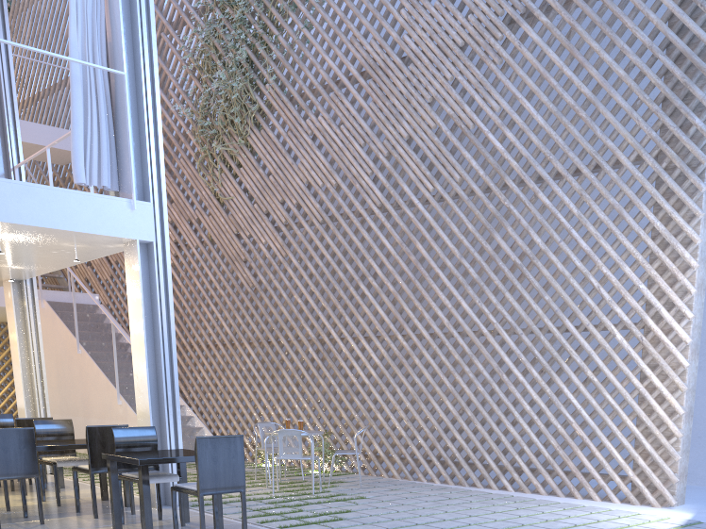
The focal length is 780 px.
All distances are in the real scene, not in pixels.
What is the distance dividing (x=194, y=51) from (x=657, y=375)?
14.6 ft

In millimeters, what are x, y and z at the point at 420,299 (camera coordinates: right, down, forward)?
(415, 206, 5104)

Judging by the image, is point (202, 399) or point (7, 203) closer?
point (7, 203)

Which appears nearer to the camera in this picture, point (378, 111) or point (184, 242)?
point (378, 111)

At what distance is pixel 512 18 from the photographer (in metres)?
4.93

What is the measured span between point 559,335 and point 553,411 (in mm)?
1442

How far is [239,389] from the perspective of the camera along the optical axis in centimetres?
624

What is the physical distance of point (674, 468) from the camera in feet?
12.5

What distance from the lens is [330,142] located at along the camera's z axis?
5.70 metres

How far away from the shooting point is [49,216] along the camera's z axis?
368cm

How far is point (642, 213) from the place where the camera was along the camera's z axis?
4155mm

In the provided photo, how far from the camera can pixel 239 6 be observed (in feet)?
21.1

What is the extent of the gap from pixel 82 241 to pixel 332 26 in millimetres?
2457

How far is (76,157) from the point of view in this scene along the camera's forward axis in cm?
390

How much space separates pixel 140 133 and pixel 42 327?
153 inches

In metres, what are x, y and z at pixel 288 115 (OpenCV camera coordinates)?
(-0.42, -0.90, 6.02)

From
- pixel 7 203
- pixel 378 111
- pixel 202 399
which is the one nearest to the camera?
pixel 7 203

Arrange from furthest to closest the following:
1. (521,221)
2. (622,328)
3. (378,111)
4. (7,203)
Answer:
(378,111) → (521,221) → (622,328) → (7,203)

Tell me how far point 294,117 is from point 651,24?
2.28 metres

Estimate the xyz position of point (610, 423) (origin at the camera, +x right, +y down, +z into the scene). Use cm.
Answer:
(134, 77, 402)

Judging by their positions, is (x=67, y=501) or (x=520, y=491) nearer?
(x=67, y=501)

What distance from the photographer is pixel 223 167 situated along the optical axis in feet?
21.3

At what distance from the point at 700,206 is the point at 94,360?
193 inches
